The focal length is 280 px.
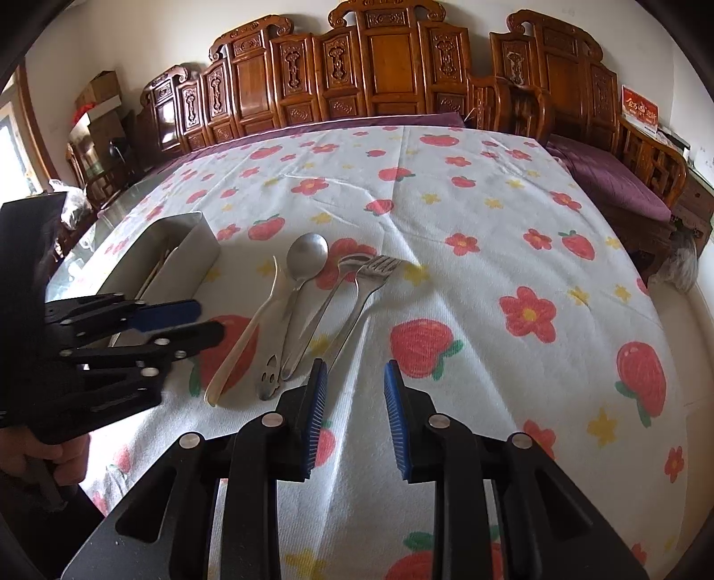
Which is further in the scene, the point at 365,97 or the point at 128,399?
the point at 365,97

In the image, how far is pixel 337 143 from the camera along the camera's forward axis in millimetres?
493

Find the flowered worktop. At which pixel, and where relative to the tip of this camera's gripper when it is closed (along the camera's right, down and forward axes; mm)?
(469, 214), offset (129, -135, 156)

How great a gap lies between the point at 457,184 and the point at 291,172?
271 mm

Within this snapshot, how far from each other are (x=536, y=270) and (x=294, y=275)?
0.234 meters

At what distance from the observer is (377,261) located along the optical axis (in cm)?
24.9

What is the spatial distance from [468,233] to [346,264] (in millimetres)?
132

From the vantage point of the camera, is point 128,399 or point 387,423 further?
point 387,423

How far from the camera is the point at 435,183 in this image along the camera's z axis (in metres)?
0.339

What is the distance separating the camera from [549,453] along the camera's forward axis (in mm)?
125

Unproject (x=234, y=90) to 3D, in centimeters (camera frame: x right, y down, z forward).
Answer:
(-63.4, -110.9, 102.4)

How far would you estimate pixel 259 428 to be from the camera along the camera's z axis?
0.239 ft

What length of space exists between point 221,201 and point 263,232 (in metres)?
0.168

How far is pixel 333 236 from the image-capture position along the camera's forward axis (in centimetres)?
28.8

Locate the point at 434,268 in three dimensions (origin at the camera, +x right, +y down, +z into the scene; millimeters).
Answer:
(71, -29, 238)

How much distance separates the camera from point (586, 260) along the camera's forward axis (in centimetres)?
22.0

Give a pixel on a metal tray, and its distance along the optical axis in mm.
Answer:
[188, 250], 247 mm

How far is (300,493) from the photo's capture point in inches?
5.39

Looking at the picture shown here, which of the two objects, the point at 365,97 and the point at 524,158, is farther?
the point at 365,97
